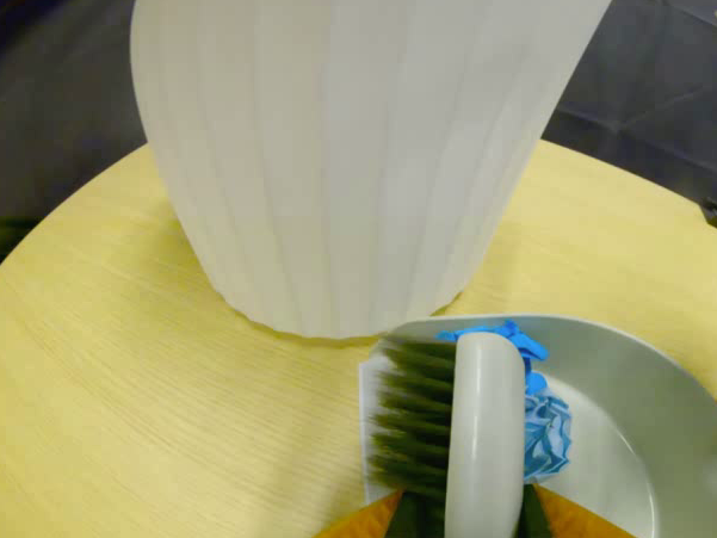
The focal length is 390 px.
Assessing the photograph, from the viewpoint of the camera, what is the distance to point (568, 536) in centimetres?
6.5

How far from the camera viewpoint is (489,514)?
0.080 meters

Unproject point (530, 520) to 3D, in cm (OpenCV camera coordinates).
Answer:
(4.6, 8.3, 7.9)

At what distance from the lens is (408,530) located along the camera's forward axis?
8.4 centimetres

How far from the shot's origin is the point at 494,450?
9.6cm

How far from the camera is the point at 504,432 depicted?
99 mm

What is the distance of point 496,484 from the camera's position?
0.088 metres

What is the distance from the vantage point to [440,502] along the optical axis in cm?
9.7

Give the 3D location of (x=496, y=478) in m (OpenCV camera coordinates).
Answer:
(0.037, 0.070, 0.089)

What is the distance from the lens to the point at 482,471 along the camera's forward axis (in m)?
0.092

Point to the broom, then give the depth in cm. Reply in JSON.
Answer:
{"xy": [483, 453], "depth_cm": 9.6}
